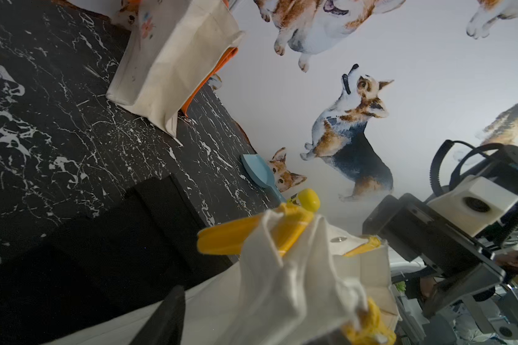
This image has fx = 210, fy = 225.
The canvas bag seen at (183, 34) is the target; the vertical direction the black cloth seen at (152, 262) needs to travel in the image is up.
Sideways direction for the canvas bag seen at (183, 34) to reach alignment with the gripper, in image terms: right.
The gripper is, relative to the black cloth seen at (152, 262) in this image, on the right.
